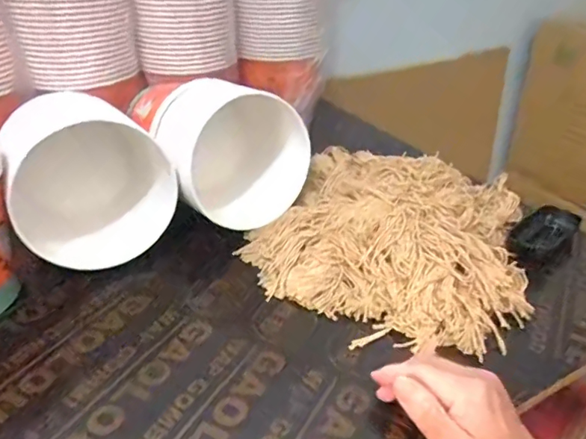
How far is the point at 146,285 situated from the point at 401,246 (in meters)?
0.277

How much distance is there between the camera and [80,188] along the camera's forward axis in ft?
2.026

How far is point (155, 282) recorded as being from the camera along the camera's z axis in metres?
0.554

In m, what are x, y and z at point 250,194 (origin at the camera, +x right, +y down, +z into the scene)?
(-0.054, -0.032, 0.647)

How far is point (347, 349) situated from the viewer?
0.465 meters

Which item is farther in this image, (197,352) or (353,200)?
(353,200)

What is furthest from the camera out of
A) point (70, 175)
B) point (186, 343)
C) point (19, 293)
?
point (70, 175)

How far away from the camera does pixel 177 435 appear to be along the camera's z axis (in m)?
0.391

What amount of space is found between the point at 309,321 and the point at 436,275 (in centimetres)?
13.4

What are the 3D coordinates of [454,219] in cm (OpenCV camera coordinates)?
(17.8, 0.0, 55.1)

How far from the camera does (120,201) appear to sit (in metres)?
0.648

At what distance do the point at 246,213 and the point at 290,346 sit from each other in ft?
0.727

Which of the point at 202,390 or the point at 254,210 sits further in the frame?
the point at 254,210

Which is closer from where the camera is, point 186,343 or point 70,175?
point 186,343

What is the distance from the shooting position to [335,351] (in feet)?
1.535

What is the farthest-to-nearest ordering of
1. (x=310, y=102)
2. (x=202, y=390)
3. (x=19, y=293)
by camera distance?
(x=310, y=102)
(x=19, y=293)
(x=202, y=390)

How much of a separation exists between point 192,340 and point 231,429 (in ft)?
0.358

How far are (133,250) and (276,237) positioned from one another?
0.160 meters

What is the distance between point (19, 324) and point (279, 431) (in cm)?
29.9

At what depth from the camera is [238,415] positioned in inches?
15.97

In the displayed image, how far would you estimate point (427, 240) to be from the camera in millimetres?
516

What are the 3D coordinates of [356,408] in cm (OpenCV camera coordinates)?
(5.3, 15.8, 41.7)

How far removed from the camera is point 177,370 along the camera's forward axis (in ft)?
1.455
